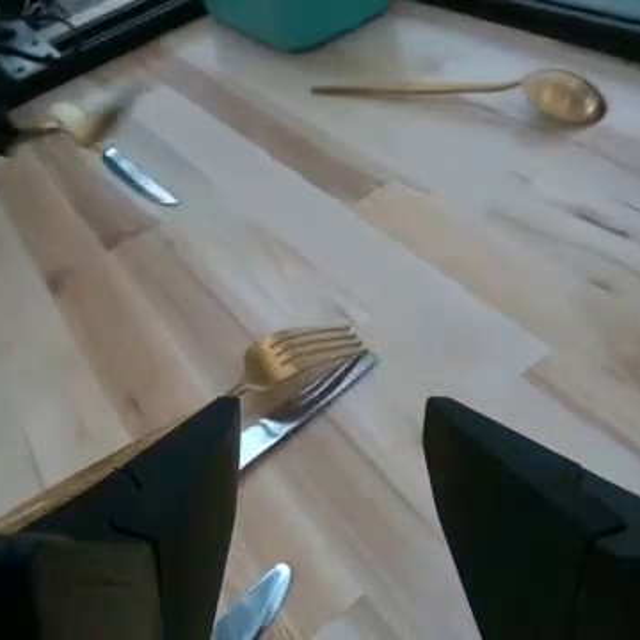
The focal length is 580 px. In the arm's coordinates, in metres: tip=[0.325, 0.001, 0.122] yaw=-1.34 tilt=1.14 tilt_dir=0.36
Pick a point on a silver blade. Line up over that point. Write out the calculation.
Silver blade: at (267, 432)
Where the gripper would land: (412, 622)
Error right in the picture ≈ -0.052 m
Error up in the picture ≈ 0.080 m
Picture right, in the arm's axes = (cos(yaw), sin(yaw)) = (cos(-1.34), sin(-1.34)) = (0.229, -0.973)
Picture up, in the arm's axes = (-sin(yaw), cos(yaw)) = (0.973, 0.229)
Move = error right × picture right + error up × picture up = -0.052 × (0.229, -0.973) + 0.080 × (0.973, 0.229) = (0.066, 0.069) m
Goal = tip + move = (0.325, 0.001) + (0.066, 0.069) = (0.391, 0.070) m
Distance to move = √(0.066² + 0.069²) = 0.095 m
Lined up to begin with (within 0.02 m)? 0.095 ≥ 0.02, so no
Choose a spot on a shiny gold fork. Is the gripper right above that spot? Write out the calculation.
Shiny gold fork: at (292, 352)
Where the gripper would land: (412, 622)
Error right in the picture ≈ -0.037 m
Error up in the picture ≈ 0.111 m
Picture right, in the arm's axes = (cos(yaw), sin(yaw)) = (cos(-1.34), sin(-1.34)) = (0.229, -0.973)
Picture up, in the arm's axes = (-sin(yaw), cos(yaw)) = (0.973, 0.229)
Move = error right × picture right + error up × picture up = -0.037 × (0.229, -0.973) + 0.111 × (0.973, 0.229) = (0.100, 0.061) m
Goal = tip + move = (0.325, 0.001) + (0.100, 0.061) = (0.425, 0.062) m
Distance to move = √(0.100² + 0.061²) = 0.117 m
Lined up (within 0.02 m)? 0.117 ≥ 0.02, so no
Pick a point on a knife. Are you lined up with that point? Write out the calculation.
Knife: at (118, 162)
Where the gripper would land: (412, 622)
Error right in the picture ≈ -0.176 m
Error up in the picture ≈ 0.337 m
Picture right, in the arm's axes = (cos(yaw), sin(yaw)) = (cos(-1.34), sin(-1.34)) = (0.229, -0.973)
Picture up, in the arm's axes = (-sin(yaw), cos(yaw)) = (0.973, 0.229)
Move = error right × picture right + error up × picture up = -0.176 × (0.229, -0.973) + 0.337 × (0.973, 0.229) = (0.288, 0.248) m
Goal = tip + move = (0.325, 0.001) + (0.288, 0.248) = (0.613, 0.249) m
Distance to move = √(0.288² + 0.248²) = 0.380 m
Lined up (within 0.02 m)? 0.380 ≥ 0.02, so no
